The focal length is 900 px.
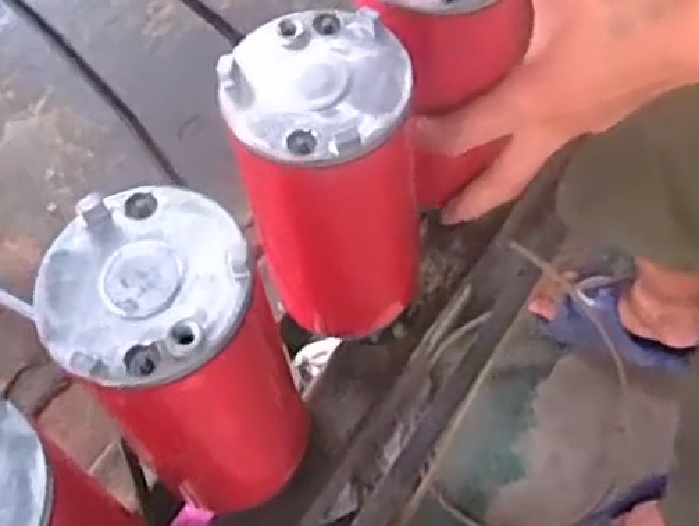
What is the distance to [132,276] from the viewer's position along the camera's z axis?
311 millimetres

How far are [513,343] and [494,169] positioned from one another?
939 millimetres

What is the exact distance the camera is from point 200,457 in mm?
450

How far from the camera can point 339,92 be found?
343 mm

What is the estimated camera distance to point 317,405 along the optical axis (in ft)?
1.524

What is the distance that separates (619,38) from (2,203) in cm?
36.1

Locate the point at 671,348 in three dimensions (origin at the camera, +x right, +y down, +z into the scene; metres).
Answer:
(0.451, 0.118, 1.288)

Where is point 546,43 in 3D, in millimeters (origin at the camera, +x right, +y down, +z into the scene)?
(84, -94, 380)

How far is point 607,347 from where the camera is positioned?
130.5 centimetres

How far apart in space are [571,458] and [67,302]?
1103 mm

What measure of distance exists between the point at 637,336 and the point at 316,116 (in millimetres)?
1058

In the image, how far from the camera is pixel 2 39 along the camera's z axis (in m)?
0.591

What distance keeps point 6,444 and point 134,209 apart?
0.299ft

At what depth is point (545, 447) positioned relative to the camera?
1317 mm

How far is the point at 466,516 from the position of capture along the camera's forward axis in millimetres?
1221

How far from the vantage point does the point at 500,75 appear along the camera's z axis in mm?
416

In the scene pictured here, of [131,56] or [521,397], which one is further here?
[521,397]

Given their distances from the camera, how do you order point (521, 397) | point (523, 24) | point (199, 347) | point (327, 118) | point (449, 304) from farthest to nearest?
point (521, 397), point (449, 304), point (523, 24), point (327, 118), point (199, 347)

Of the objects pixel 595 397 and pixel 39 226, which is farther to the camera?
pixel 595 397

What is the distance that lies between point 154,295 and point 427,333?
21.1 centimetres

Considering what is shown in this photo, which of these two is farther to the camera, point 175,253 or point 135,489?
point 135,489

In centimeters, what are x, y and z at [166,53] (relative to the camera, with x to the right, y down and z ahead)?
(-12.2, -13.9, 58.4)

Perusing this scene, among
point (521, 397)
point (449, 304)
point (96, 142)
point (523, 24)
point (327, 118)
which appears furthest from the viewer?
point (521, 397)
